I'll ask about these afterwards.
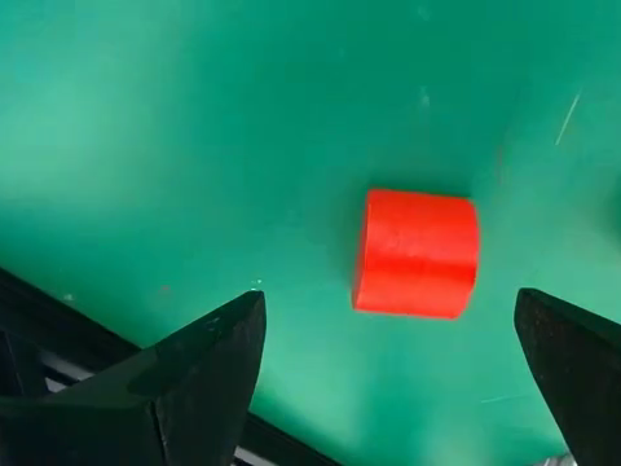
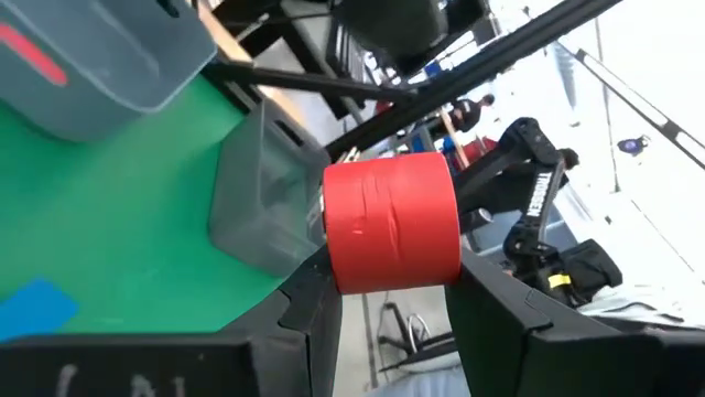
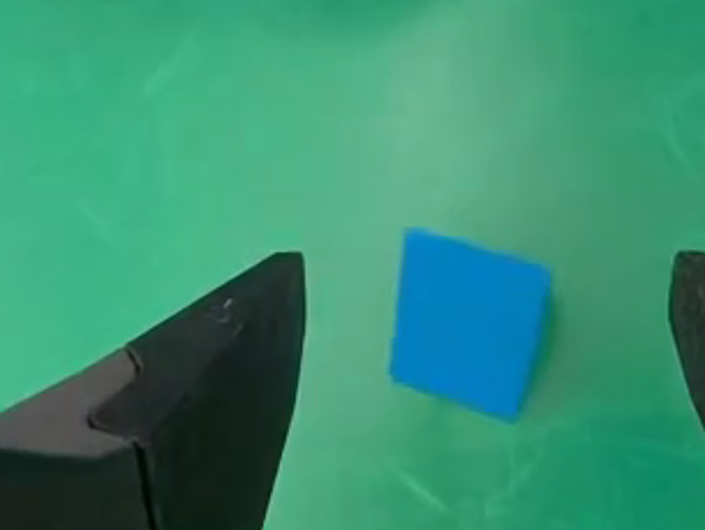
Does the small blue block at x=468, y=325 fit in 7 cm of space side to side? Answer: yes
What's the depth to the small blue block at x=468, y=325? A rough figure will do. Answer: ~15 cm
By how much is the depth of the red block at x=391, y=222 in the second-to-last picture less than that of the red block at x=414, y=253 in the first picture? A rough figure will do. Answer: 2 cm
